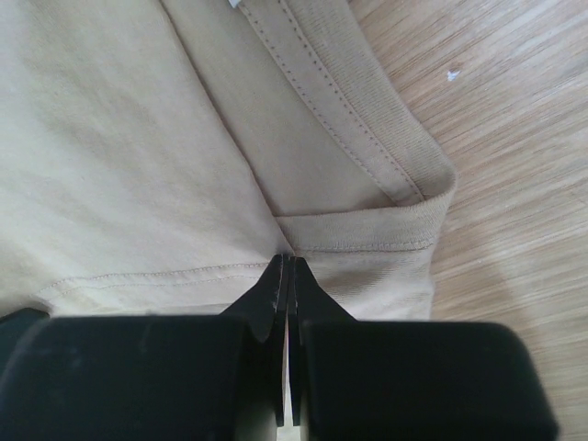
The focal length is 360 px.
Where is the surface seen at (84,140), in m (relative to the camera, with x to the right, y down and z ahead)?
(-0.082, -0.031, 0.139)

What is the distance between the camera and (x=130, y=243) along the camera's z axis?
0.171 m

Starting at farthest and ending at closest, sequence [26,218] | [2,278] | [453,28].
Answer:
[2,278] > [26,218] > [453,28]

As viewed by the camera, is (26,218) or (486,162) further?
(26,218)

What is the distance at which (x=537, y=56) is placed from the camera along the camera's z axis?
9.7 centimetres

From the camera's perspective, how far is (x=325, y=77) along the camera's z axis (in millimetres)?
110

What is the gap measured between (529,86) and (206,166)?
0.108 metres

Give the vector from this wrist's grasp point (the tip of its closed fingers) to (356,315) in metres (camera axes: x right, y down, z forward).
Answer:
(0.031, 0.026, 0.018)

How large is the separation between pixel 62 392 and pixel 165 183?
12.3 cm

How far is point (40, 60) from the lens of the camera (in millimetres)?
122

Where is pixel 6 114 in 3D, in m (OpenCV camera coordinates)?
(-0.112, -0.041, 0.138)

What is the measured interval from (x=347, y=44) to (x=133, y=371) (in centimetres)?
10.1

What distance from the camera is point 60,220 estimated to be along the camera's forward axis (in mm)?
171

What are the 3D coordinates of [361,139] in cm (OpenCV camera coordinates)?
(2.2, -2.7, 11.9)

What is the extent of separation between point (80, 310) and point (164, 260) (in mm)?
83

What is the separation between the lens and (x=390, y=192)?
129 mm

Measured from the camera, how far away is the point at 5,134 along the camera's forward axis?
0.474 ft

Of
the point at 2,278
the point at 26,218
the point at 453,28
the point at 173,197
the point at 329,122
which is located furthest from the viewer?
the point at 2,278

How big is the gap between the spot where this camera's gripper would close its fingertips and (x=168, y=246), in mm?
59

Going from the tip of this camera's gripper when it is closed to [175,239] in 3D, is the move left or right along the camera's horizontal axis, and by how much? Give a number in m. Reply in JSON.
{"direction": "left", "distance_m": 0.052}

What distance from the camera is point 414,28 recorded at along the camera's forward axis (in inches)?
3.87

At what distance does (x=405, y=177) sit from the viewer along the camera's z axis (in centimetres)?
12.4

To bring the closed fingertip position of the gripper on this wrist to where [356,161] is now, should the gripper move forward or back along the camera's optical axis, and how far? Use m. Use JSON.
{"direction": "back", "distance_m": 0.025}

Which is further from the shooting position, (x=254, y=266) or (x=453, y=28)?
(x=254, y=266)

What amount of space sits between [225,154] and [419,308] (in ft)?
0.349

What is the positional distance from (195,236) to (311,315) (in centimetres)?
9.0
